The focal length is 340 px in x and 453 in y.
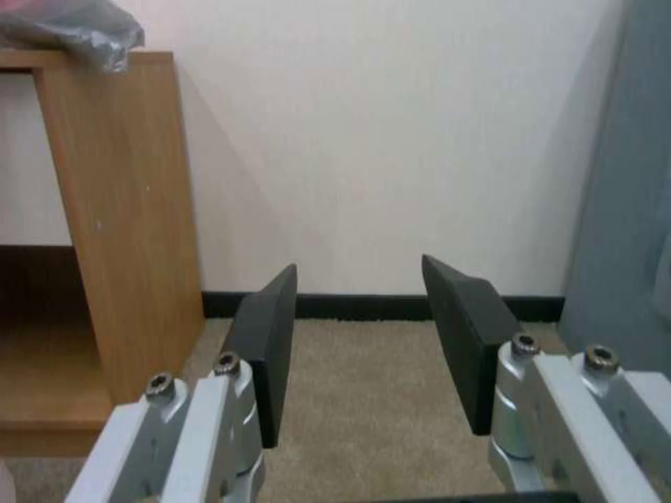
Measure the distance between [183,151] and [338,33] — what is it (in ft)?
1.17

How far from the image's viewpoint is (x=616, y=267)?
563 millimetres

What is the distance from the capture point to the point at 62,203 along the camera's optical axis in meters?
0.40

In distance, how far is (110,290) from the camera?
0.47 meters

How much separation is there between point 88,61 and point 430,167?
566 millimetres

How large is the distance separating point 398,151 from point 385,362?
0.33 metres

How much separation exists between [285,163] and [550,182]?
539 millimetres

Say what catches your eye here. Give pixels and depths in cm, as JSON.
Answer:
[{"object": "grey crumple", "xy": [77, 28], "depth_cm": 37.8}]

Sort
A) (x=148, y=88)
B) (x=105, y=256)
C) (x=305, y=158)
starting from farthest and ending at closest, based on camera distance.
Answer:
(x=305, y=158)
(x=148, y=88)
(x=105, y=256)

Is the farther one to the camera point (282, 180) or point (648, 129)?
point (282, 180)

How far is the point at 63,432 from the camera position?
1.735 ft

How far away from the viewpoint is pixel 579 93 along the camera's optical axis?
2.063ft

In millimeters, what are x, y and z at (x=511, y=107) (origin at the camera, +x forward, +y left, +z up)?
(644, -335, 208)

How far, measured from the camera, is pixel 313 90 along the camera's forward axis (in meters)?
0.66

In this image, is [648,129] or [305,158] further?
[305,158]

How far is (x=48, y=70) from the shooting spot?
36.6 centimetres

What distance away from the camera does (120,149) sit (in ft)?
1.61

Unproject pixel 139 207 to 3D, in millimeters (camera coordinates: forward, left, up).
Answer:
(536, 310, 54)
